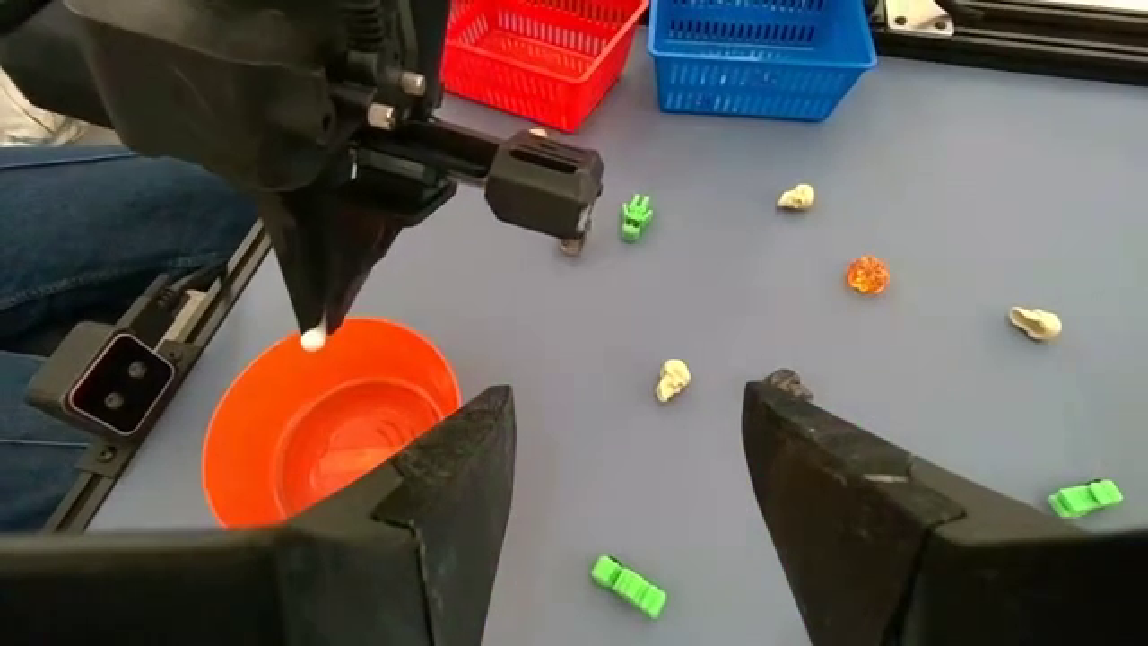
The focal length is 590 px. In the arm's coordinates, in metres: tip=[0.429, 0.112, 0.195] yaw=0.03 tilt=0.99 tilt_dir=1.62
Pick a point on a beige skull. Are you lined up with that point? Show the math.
Beige skull: at (673, 379)
Going straight down, the gripper lands at: (608, 612)
Gap right in the picture ≈ 0.038 m
Gap up in the picture ≈ 0.111 m
Picture right, in the arm's axes = (cos(yaw), sin(yaw)) = (cos(0.03), sin(0.03)) = (1.000, 0.030)
Picture up, in the arm's axes = (-sin(yaw), cos(yaw)) = (-0.030, 1.000)
Move = gap right × picture right + gap up × picture up = 0.038 × (1.000, 0.030) + 0.111 × (-0.030, 1.000) = (0.035, 0.112) m
Goal = tip + move = (0.429, 0.112) + (0.035, 0.112) = (0.464, 0.224) m
Distance to move = √(0.035² + 0.112²) = 0.117 m
Lined up (within 0.02 m)? 0.117 ≥ 0.02, so no
